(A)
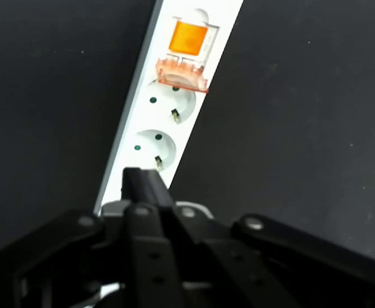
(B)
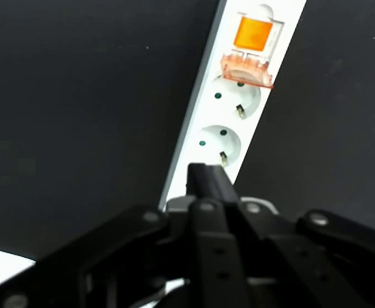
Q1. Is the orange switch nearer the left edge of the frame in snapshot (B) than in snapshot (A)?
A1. No

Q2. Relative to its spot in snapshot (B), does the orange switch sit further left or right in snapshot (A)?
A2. Left

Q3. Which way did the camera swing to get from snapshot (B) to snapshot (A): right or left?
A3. Right

